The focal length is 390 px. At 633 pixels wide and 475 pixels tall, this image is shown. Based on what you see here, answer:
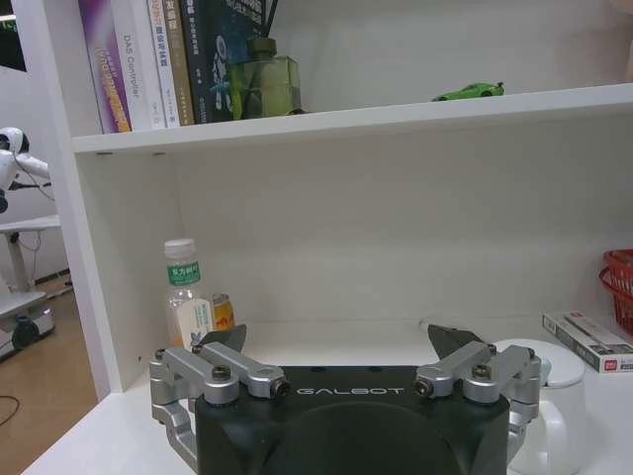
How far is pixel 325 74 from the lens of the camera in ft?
2.087

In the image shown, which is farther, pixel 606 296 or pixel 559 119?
pixel 606 296

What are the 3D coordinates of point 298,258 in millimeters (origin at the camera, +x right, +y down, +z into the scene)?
(-33, 29, 709)

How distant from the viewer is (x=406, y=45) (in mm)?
609

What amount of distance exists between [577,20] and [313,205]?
0.487 meters

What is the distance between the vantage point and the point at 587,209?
0.621 metres

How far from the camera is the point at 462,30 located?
0.594m

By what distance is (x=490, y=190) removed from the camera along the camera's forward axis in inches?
24.99

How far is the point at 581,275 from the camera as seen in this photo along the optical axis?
64.4 centimetres

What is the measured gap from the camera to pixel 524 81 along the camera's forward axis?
0.597 m

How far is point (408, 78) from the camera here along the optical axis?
2.033 feet

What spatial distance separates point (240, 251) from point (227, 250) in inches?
0.99

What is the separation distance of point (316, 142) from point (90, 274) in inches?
15.49

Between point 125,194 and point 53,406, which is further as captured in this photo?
point 53,406

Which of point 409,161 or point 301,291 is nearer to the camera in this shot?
point 409,161

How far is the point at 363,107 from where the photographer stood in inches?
25.16

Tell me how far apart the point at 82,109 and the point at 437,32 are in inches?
20.56

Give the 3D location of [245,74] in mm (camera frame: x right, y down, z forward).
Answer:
(-98, -232, 534)

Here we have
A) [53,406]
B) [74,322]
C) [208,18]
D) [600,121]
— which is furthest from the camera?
[74,322]

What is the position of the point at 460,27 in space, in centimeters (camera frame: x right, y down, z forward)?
(22.2, -33.3, 59.4)

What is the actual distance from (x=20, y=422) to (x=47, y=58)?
1969 mm

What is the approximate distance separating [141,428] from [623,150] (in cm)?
78.5

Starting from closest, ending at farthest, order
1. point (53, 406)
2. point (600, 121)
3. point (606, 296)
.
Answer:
point (600, 121), point (606, 296), point (53, 406)
